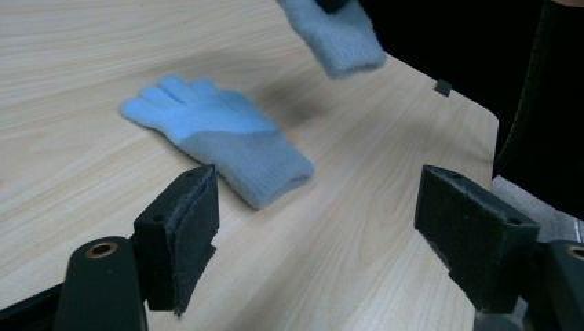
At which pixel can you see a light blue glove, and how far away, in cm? (219, 135), 19.3 cm
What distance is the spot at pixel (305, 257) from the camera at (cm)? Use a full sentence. The depth of the spot at pixel (305, 257) is 16.6 cm.
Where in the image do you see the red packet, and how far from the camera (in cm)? This photo doesn't show any red packet.
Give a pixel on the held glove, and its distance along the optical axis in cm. (336, 35), 17.6 cm
